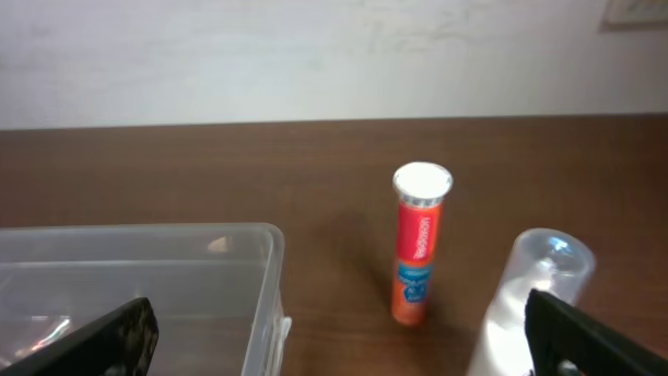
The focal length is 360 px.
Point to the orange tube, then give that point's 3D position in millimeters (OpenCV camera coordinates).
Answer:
[418, 257], at (57, 47, 241)

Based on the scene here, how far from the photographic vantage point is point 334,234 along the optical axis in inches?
15.02

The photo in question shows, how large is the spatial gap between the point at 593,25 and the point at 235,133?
0.559 metres

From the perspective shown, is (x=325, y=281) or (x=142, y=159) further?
(x=142, y=159)

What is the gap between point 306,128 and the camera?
59.5 centimetres

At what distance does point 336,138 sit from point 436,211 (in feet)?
1.185

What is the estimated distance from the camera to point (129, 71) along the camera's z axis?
0.599 meters

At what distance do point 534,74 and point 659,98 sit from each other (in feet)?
0.654

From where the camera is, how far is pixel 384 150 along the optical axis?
52.1cm

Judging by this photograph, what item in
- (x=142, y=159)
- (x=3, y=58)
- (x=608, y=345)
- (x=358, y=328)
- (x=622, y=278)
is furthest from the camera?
(x=3, y=58)

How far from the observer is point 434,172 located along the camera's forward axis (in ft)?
0.727

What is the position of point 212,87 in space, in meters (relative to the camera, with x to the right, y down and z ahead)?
(-0.210, -0.173, 0.608)

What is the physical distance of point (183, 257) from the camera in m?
0.260

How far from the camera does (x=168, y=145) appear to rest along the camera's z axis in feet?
1.889

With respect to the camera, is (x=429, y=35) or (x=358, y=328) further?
(x=429, y=35)

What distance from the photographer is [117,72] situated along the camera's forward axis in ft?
1.974

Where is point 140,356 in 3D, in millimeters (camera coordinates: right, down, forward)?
(-46, 40, 83)

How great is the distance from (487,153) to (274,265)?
0.385 m
